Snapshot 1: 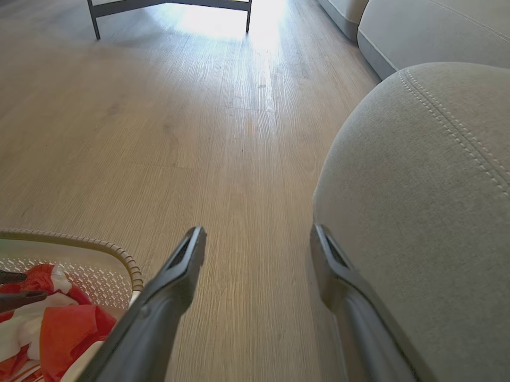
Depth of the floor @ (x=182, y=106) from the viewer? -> 79.1 cm
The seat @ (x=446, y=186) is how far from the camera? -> 18.5 cm
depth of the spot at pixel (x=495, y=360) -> 13.3 cm
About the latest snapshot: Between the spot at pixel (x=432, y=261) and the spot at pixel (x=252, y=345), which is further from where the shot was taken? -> The spot at pixel (x=252, y=345)
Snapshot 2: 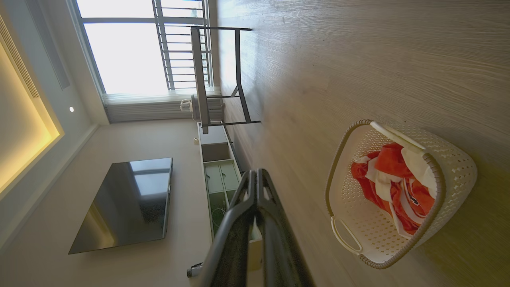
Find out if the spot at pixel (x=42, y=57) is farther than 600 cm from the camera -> No
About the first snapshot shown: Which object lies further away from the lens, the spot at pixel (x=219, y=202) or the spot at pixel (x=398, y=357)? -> The spot at pixel (x=219, y=202)
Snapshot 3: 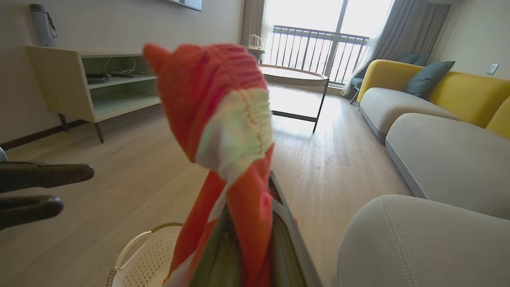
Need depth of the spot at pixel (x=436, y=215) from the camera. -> 39.2 cm
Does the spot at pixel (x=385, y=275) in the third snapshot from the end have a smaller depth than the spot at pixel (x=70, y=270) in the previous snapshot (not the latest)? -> Yes
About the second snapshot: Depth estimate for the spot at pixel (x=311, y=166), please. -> 91.0 cm
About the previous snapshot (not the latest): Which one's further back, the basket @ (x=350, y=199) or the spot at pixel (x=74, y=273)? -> The spot at pixel (x=74, y=273)
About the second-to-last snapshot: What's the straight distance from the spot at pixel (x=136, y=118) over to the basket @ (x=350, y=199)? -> 398.0 cm
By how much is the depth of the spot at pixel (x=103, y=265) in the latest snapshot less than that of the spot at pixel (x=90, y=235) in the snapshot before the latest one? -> 102.0 cm
